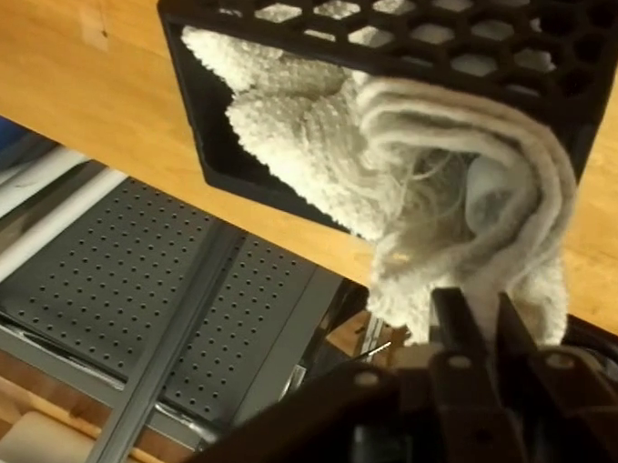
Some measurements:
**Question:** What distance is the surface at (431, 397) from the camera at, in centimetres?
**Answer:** about 11.4 cm

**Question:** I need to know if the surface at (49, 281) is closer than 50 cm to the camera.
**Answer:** no

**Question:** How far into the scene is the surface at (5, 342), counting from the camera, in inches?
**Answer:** about 42.3 in

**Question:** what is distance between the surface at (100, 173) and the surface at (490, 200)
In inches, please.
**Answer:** about 40.1 in

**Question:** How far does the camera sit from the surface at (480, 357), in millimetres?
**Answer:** about 129 mm

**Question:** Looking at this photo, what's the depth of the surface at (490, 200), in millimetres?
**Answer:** about 167 mm

